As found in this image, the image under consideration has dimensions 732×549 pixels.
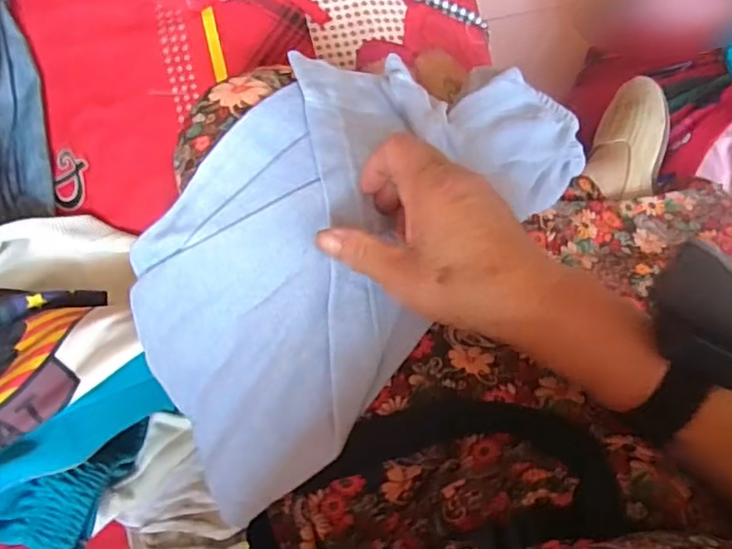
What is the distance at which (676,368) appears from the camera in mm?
276

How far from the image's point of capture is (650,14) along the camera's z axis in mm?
822

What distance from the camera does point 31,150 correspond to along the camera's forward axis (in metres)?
0.527

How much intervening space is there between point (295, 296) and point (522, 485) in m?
0.166

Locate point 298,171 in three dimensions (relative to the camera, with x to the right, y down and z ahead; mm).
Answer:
(-40, -61, 368)

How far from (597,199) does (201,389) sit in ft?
1.247

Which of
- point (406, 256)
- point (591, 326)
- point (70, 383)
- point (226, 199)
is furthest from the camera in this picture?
point (70, 383)

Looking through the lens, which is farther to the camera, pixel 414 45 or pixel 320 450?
pixel 414 45

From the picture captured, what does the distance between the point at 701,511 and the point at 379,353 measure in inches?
7.52

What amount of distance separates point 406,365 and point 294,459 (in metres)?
0.092

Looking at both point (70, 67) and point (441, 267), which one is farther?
point (70, 67)

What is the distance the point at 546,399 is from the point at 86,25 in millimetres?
487

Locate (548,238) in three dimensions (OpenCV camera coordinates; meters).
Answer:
(0.150, -0.030, 0.505)

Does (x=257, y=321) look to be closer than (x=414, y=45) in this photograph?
Yes

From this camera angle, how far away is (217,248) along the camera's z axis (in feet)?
1.199

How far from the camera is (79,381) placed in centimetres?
41.7

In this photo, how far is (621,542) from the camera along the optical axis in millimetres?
245

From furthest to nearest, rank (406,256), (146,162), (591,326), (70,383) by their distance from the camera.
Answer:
(146,162)
(70,383)
(406,256)
(591,326)

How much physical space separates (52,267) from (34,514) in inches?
7.59

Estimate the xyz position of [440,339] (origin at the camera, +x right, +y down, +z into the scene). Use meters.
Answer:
(0.049, 0.043, 0.403)

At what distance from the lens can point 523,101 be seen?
0.514 metres

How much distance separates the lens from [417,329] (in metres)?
0.401

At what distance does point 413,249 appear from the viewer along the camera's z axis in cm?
32.4
